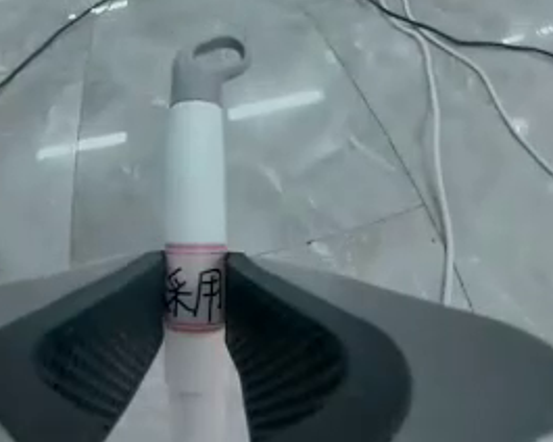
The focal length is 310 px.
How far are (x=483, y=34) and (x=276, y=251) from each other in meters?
0.543

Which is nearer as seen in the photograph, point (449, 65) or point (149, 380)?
point (149, 380)

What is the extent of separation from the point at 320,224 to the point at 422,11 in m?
0.466

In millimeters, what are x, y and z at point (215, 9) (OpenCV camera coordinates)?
(-101, -383, 480)

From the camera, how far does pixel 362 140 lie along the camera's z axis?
0.404 metres

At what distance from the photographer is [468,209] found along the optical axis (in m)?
0.382

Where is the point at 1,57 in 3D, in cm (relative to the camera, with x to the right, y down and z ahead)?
(-56.0, -29.2, 42.4)

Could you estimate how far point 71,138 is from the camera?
0.380 m

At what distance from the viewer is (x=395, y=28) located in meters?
0.479

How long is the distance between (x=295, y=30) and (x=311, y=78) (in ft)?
0.376

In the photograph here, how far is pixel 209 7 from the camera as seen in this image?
48.2cm

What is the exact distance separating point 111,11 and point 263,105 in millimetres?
406

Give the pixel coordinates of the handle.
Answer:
(193, 178)

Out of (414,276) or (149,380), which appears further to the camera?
(414,276)

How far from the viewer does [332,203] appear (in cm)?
37.8

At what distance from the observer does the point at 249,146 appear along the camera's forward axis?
0.394 m

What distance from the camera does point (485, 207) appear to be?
15.08 inches

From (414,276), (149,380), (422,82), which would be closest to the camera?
(149,380)
